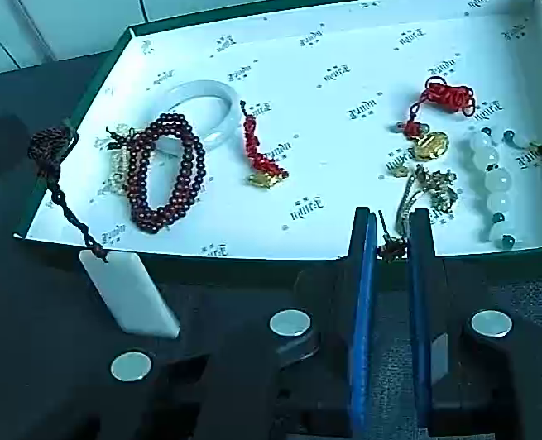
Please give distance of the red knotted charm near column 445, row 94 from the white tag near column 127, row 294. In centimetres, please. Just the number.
21

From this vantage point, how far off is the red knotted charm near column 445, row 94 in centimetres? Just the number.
27

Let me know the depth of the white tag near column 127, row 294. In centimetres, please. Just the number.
25

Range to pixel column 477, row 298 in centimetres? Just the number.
9

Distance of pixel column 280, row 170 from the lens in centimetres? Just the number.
29

